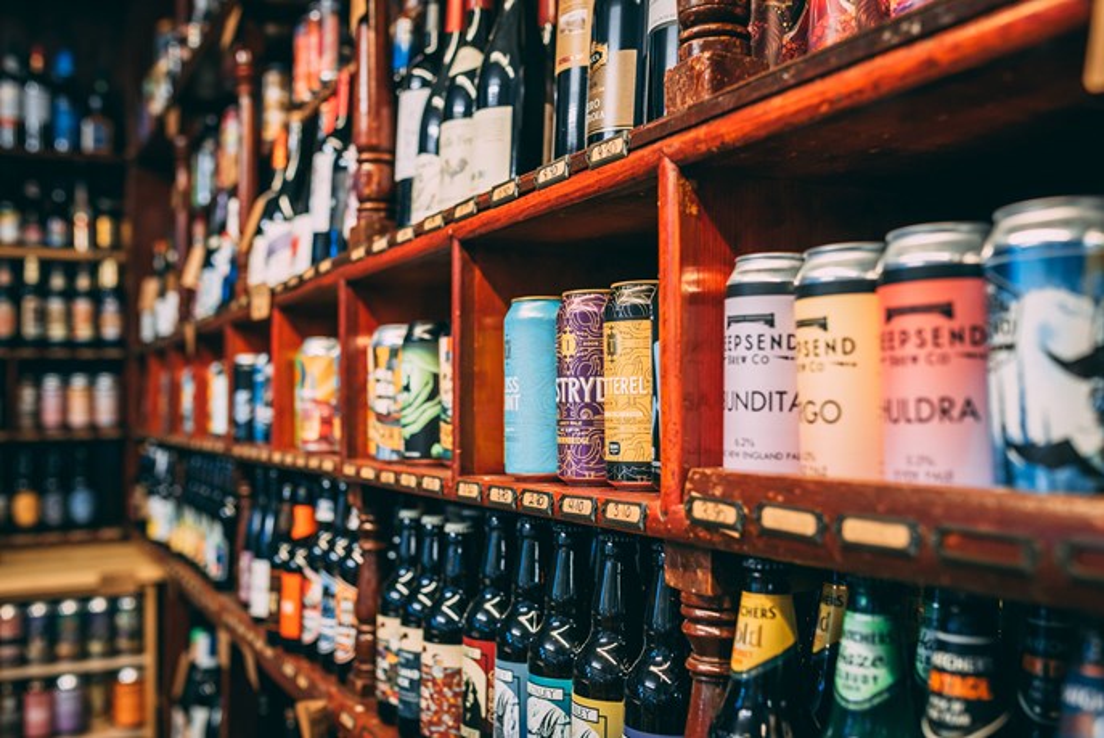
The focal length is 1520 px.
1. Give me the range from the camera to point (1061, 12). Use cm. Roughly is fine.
82cm
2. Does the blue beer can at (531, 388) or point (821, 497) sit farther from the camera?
the blue beer can at (531, 388)
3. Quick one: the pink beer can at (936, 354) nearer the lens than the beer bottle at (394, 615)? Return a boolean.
true
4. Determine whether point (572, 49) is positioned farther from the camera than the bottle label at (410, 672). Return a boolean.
false
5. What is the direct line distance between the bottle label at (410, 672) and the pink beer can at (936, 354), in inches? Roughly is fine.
29in
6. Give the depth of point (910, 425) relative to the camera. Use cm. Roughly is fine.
89cm
